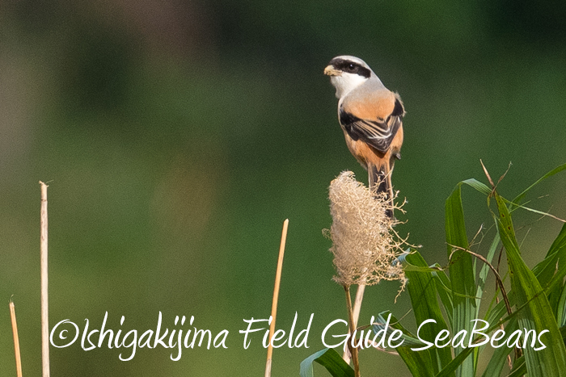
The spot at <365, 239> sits eighty-three centimetres from the camera.
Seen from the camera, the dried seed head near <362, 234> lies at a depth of eighty-three centimetres.
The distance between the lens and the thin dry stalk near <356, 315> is ninety-one centimetres.
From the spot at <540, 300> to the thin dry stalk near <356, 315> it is nineteen centimetres.
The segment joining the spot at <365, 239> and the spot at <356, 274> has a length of three centimetres.
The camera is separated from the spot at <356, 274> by eighty-three centimetres.
